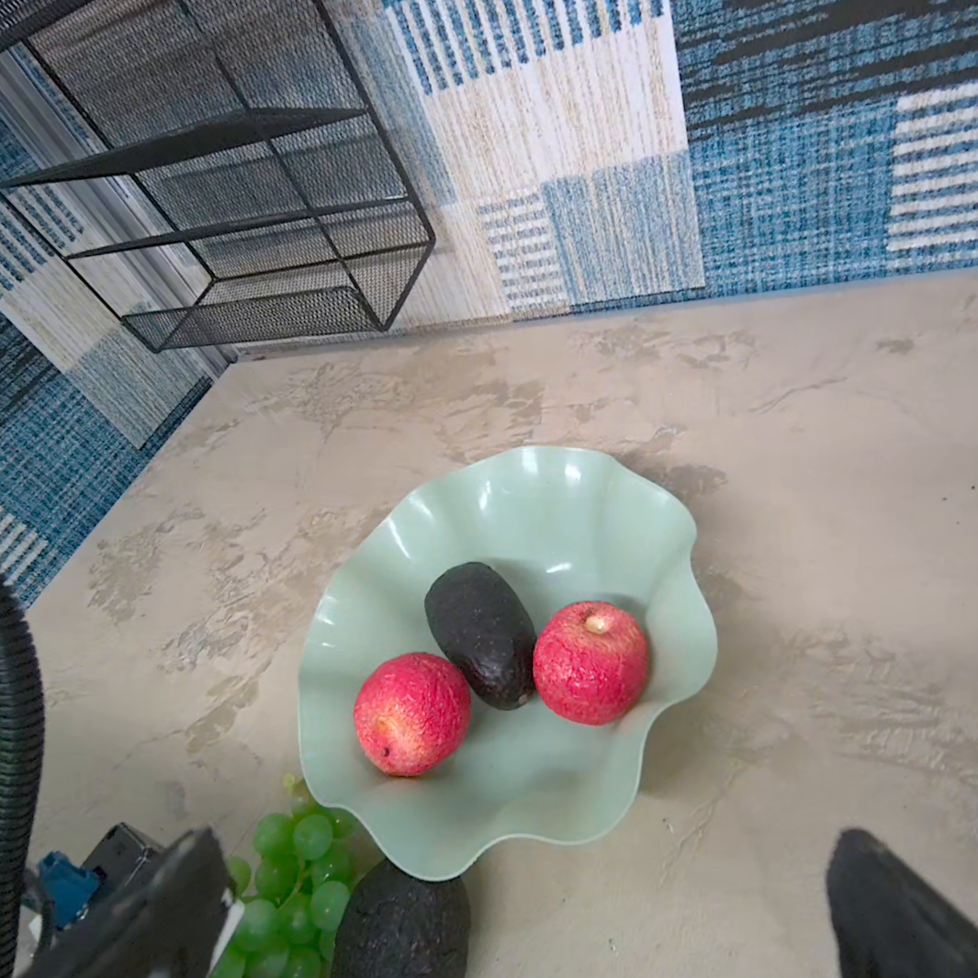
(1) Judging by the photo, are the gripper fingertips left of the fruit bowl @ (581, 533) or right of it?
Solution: Left.
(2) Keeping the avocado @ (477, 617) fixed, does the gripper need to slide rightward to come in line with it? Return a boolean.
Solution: False
